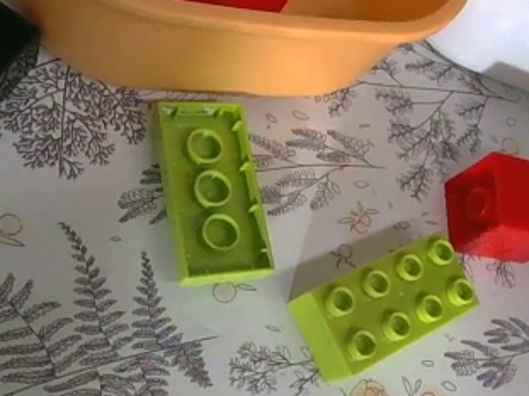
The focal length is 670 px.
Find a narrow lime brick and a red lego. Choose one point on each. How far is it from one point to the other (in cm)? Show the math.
Narrow lime brick: pixel (386, 305), depth ≈ 22.9 cm
Red lego: pixel (511, 203), depth ≈ 25.0 cm
Difference in the image plane ≈ 6.3 cm
Depth difference = 25.0 - 22.9 = 2.1 cm
Distance = sqrt(difference in the image plane^2 + depth difference^2) = sqrt(6.3^2 + 2.1^2) = 6.6 cm
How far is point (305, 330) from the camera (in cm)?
23.2
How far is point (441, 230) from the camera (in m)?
0.274
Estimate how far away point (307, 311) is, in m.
0.227
